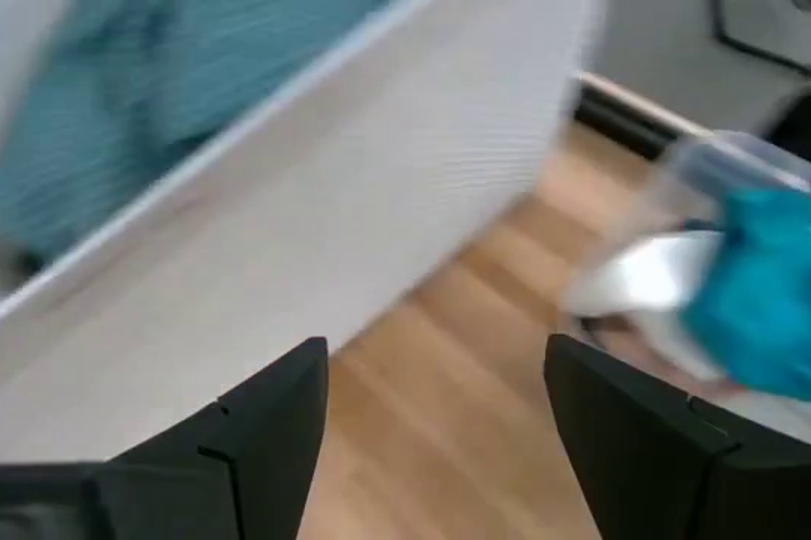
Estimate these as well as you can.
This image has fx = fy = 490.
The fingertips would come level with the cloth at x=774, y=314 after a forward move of 0.094 metres.
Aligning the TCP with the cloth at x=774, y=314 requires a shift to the right.
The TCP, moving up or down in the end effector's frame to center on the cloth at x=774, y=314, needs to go 0.035 metres down.
